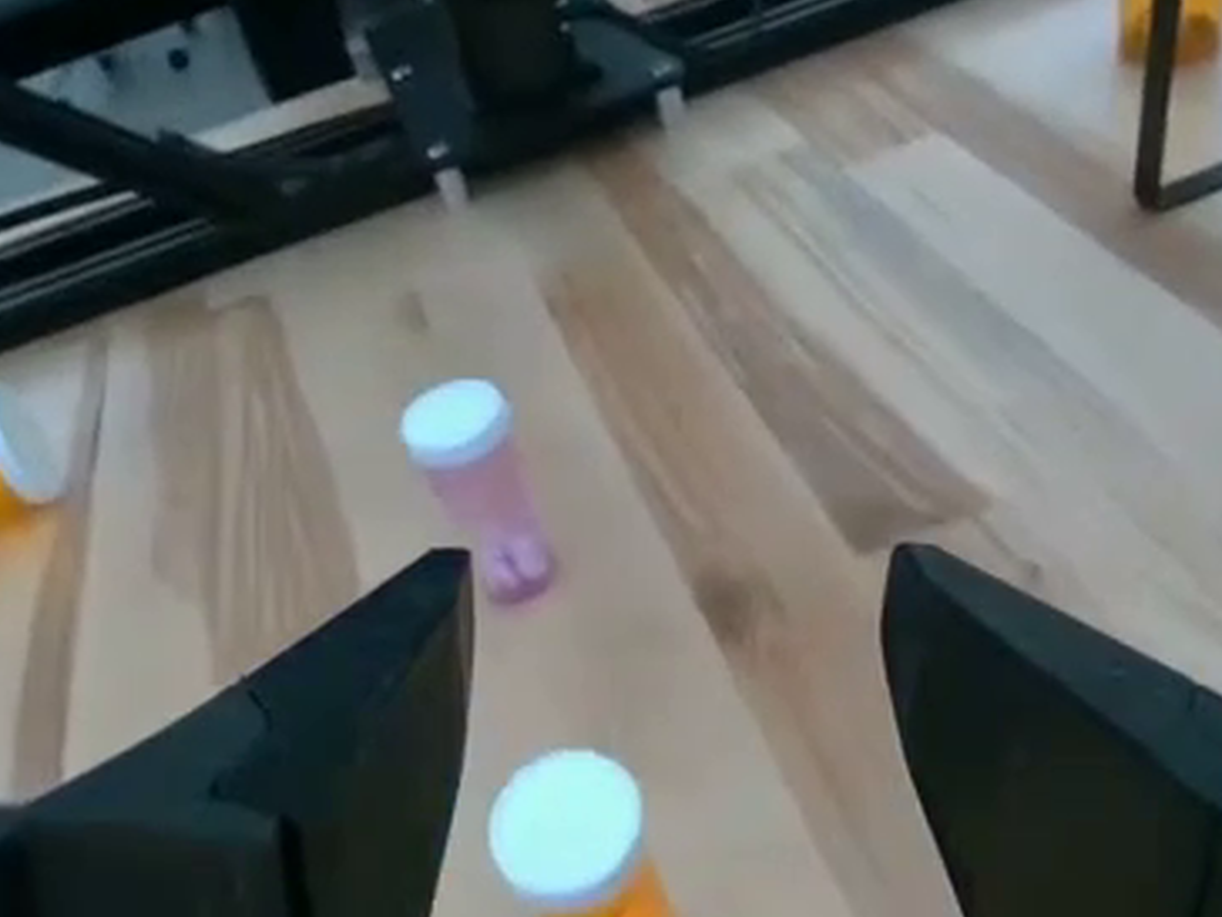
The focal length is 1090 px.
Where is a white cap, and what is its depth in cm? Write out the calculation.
Position in the image: (562, 834)
Edge pixels: (564, 750), (564, 908)
Size in the image = 908 − 750 = 158 px
Actual size ≈ 2.6 cm
Depth = focal length × actual size ÷ size in the image = 1090 × 2.6 ÷ 158 = 17.9 cm
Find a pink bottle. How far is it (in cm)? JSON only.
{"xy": [458, 418], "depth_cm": 27.0}
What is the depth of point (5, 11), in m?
0.747
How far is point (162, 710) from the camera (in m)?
0.303
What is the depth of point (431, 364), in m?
0.400
